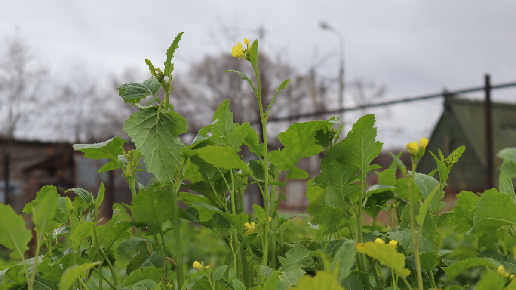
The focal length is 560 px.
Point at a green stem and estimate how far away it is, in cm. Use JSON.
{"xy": [266, 170], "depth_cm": 69.9}
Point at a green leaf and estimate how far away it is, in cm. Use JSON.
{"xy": [158, 140], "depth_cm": 68.1}
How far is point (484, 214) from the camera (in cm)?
71.4
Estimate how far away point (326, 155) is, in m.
0.734
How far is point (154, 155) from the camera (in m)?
0.670
